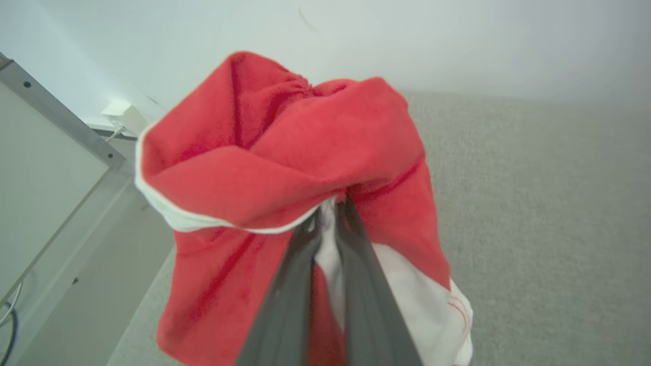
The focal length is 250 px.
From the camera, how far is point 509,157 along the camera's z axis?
0.196m

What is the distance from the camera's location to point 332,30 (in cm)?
36.5

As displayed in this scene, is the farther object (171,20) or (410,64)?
(171,20)

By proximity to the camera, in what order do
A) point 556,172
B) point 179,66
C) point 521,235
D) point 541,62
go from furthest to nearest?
point 179,66 → point 541,62 → point 556,172 → point 521,235

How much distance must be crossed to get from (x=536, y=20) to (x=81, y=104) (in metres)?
1.083

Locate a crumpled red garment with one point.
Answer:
(285, 167)

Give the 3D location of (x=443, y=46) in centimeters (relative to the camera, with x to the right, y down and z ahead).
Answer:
(16.6, -20.7, 34.1)

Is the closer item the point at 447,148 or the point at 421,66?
the point at 447,148

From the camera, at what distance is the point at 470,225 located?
165 mm

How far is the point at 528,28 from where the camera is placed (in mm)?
295

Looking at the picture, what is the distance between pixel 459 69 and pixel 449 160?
0.798 ft

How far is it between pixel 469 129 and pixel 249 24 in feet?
1.230

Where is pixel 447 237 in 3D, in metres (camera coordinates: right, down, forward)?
(0.081, 0.029, 0.163)

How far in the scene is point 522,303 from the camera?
13.5 centimetres

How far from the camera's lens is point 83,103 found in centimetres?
69.9

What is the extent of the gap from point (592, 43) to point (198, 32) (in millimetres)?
586

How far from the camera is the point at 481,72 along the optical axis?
35.2 cm

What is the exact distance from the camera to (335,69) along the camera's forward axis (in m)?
0.413
